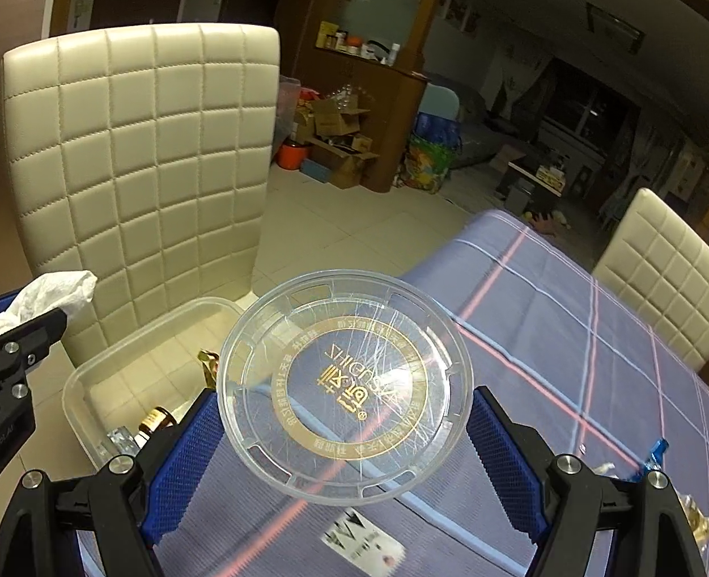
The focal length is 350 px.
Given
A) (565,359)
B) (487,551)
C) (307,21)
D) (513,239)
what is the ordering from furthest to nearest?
(307,21) → (513,239) → (565,359) → (487,551)

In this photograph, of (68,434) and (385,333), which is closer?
(385,333)

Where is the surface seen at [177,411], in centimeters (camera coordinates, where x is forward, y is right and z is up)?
(46.8, -27.3, -18.7)

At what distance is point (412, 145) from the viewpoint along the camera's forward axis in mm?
2467

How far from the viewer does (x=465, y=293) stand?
0.36 meters

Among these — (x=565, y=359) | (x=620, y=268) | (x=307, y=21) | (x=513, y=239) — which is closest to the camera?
(x=565, y=359)

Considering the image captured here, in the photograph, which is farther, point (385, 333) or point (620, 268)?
point (620, 268)

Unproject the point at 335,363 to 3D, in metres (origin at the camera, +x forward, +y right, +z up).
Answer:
(0.126, -0.007, -0.028)

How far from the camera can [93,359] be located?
0.32 metres

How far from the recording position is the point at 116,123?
0.980ft

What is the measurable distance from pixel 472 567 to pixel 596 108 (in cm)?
631.8

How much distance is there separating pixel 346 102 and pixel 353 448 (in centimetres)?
229.6

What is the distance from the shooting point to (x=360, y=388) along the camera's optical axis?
121 millimetres

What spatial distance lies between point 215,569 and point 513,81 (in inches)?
249.66

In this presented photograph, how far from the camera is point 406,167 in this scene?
2571 millimetres

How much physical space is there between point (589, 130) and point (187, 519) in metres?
6.38

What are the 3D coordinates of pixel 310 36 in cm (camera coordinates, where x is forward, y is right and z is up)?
(204.8, -30.0, 183.5)

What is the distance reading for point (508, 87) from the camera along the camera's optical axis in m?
4.71

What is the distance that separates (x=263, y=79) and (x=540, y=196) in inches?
124.88

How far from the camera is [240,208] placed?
1.751ft

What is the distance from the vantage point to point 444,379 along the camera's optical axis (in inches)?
4.77

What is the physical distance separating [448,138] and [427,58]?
1.74 meters

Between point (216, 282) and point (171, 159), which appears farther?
point (216, 282)
